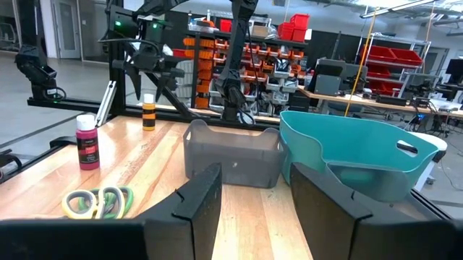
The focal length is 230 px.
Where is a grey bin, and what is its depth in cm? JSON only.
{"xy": [249, 155], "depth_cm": 41.7}
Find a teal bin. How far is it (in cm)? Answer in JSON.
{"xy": [349, 143], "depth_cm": 60.9}
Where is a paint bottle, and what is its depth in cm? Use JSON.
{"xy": [148, 107], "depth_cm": 65.2}
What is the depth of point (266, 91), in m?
2.395
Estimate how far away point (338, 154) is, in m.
0.617
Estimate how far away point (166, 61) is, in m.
0.615
